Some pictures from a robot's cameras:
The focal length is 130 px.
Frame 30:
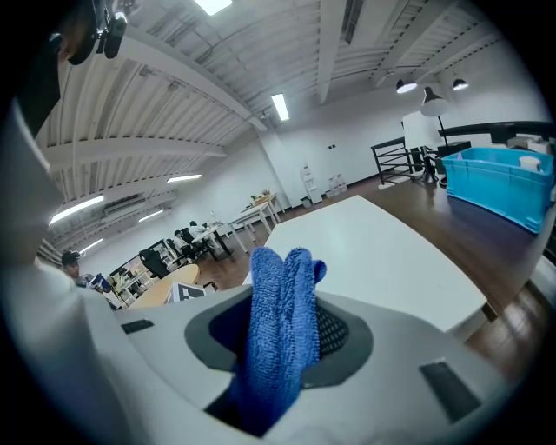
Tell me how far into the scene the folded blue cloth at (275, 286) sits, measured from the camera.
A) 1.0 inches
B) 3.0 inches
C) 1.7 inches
B)

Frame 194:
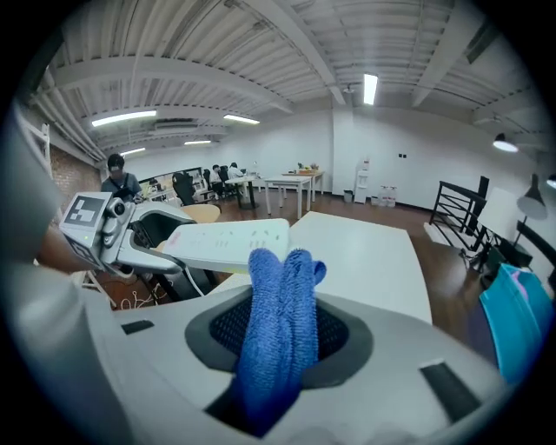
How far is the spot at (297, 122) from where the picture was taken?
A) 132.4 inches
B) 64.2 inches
A)

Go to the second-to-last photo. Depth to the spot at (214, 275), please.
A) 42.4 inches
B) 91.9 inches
B)

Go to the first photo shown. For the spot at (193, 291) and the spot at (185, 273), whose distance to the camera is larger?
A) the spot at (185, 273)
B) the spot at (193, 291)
A)

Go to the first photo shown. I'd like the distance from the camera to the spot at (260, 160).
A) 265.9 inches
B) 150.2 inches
B)

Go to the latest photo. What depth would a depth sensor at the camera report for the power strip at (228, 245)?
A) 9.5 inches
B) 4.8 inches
B)

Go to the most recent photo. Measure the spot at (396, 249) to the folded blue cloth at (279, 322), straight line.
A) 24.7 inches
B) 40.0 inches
A)

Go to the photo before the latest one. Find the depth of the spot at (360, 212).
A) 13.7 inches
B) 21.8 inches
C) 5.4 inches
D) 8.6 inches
B)

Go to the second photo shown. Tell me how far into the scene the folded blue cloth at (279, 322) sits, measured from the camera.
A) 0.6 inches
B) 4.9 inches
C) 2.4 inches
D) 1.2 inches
C)

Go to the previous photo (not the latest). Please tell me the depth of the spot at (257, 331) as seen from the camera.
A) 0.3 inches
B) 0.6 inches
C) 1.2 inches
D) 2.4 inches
D)

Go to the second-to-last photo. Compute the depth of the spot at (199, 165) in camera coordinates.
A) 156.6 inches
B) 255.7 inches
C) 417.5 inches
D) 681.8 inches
A)

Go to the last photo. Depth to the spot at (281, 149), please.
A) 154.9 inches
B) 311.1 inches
A)

